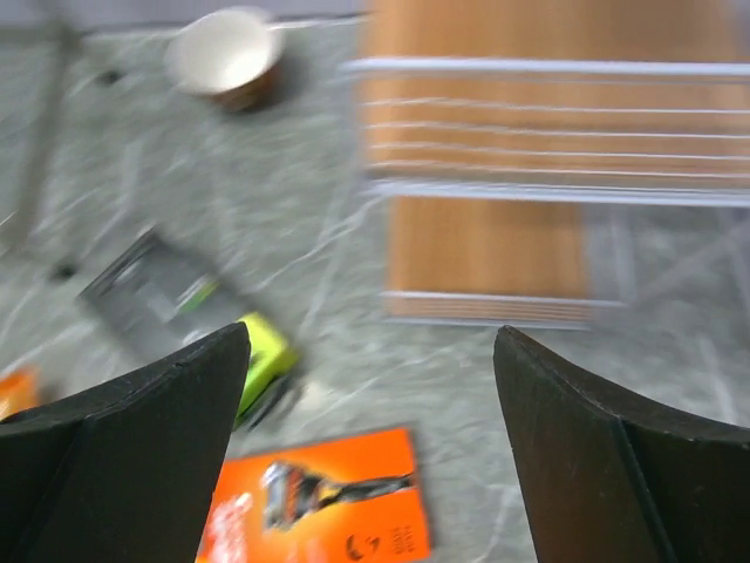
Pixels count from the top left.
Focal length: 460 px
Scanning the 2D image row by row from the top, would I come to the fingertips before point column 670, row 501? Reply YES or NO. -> YES
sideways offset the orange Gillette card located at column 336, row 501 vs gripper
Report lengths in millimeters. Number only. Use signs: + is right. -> -33
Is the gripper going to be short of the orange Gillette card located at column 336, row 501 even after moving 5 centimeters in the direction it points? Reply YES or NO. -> NO
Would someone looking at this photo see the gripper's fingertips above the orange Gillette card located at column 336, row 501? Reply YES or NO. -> YES
